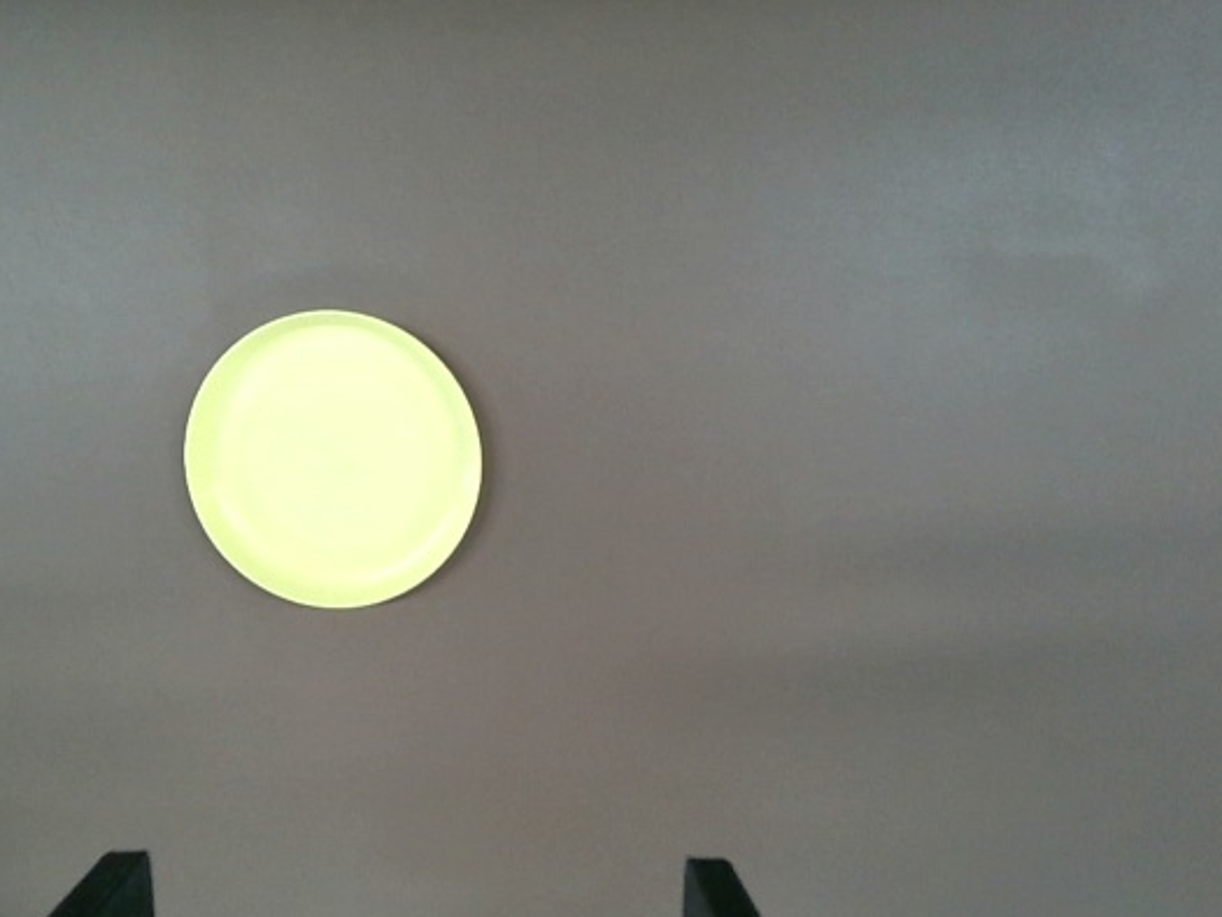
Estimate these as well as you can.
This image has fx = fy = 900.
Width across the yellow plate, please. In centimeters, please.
18.5 centimeters
